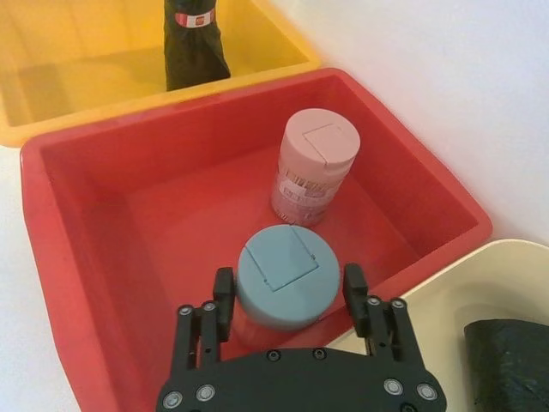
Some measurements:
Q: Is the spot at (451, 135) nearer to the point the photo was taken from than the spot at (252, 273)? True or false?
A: False
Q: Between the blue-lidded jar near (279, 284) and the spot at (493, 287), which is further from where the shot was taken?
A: The spot at (493, 287)
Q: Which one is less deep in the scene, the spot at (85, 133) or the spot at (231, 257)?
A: The spot at (85, 133)
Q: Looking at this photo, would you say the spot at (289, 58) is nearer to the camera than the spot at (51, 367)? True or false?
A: False
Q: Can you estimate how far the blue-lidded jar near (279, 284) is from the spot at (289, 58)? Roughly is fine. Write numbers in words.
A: Two hundred twenty-two millimetres
